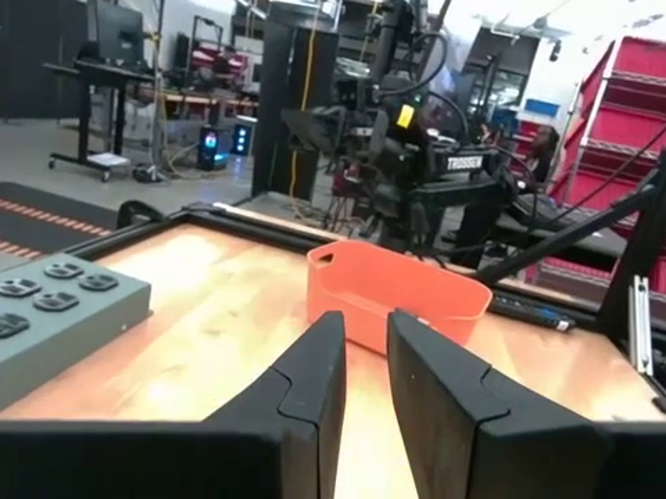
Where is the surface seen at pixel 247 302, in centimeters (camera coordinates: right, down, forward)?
(-10.3, 6.5, 54.3)

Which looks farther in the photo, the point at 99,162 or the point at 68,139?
the point at 68,139

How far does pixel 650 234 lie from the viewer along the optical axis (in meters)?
0.663

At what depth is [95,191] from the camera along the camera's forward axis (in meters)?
3.414

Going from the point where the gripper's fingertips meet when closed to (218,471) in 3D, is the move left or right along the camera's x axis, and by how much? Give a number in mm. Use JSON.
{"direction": "left", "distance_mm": 19}

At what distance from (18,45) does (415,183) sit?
480.4 centimetres

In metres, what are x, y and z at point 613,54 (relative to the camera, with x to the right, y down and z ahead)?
(1.376, -0.955, 2.194)

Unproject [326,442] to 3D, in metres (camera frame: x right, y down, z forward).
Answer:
(-0.001, 0.029, 0.067)

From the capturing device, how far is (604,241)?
1117mm

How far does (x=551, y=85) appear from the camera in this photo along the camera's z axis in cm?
428.5

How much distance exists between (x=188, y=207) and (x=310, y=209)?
273.5 cm

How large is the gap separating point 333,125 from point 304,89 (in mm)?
3238

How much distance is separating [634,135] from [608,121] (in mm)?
141

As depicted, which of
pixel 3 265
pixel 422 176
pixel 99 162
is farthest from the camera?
pixel 99 162

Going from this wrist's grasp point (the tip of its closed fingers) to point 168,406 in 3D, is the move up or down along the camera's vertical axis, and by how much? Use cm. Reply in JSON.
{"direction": "down", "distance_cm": 10.2}

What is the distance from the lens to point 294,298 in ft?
1.920

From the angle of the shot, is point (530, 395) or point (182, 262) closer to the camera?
point (530, 395)

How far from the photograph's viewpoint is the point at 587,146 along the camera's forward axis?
225.6 centimetres

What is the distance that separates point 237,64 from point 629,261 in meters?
4.770

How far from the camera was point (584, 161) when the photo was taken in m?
2.293

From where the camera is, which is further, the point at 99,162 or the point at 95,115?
the point at 95,115

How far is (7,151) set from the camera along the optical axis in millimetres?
3934

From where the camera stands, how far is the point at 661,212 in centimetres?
65.3

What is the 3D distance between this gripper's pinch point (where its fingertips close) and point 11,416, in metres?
0.317

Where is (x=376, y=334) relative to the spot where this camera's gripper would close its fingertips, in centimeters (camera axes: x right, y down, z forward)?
(3.7, 7.2, 37.7)

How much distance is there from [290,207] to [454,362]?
11.666ft

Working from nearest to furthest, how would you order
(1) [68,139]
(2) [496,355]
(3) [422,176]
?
(2) [496,355] < (3) [422,176] < (1) [68,139]
